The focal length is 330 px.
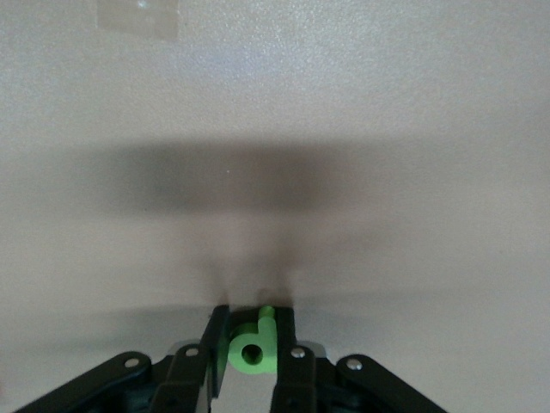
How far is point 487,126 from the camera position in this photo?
129 millimetres

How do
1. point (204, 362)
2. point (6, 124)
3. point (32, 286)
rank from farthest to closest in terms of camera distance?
1. point (32, 286)
2. point (6, 124)
3. point (204, 362)

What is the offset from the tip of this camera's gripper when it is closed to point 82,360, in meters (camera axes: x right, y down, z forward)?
(-0.088, 0.017, 0.003)

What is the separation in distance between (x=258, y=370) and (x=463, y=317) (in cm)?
9.8

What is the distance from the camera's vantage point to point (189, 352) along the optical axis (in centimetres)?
11.5

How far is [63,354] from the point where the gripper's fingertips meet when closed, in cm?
9.8

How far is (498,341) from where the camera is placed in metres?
0.16

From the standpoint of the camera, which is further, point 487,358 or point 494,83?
point 487,358

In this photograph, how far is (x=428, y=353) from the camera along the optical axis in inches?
6.29

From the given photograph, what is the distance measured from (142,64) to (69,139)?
44mm

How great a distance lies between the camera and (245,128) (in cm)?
13.2

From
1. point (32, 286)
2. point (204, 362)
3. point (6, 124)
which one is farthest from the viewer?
point (32, 286)

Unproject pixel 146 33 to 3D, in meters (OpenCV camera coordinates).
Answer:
(-0.049, -0.065, 0.122)

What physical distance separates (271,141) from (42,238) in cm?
11.2

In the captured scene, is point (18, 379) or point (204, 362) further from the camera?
point (18, 379)

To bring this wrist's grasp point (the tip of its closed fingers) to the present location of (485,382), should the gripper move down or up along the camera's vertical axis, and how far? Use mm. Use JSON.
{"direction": "down", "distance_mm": 27}

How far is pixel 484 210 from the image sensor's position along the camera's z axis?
0.456 ft

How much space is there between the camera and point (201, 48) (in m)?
0.12

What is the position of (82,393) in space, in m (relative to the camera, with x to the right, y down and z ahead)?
(-0.055, 0.052, 0.093)

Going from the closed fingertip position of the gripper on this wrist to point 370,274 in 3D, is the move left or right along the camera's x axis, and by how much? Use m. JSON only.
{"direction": "right", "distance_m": 0.053}

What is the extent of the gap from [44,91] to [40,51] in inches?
0.57

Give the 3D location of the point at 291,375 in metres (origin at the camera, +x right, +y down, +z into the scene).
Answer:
(0.004, 0.052, 0.102)

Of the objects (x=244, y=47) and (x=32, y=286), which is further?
(x=32, y=286)

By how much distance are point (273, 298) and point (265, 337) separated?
1.7cm

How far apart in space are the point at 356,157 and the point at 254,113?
44 mm

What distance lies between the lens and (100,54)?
0.12 metres

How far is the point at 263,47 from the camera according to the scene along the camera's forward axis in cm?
12.3
